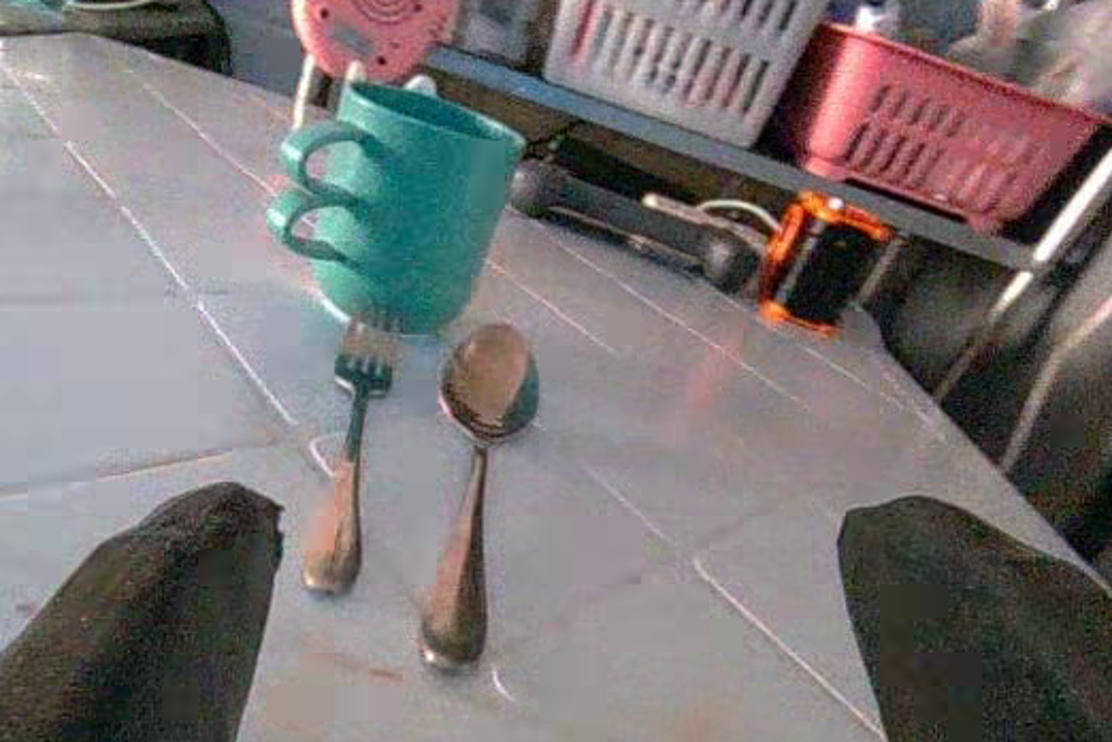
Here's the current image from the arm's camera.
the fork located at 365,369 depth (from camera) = 342 mm
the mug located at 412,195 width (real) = 90 mm
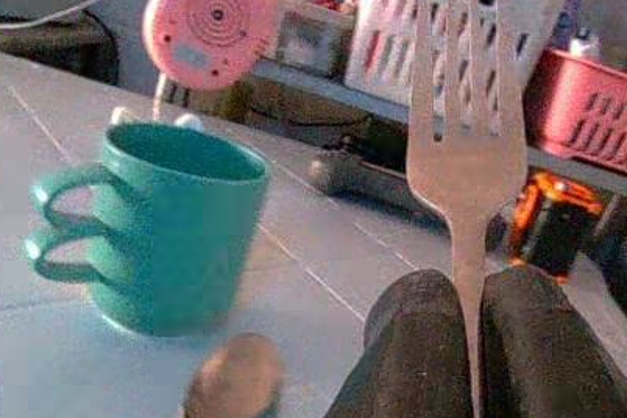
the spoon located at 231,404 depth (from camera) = 268 mm
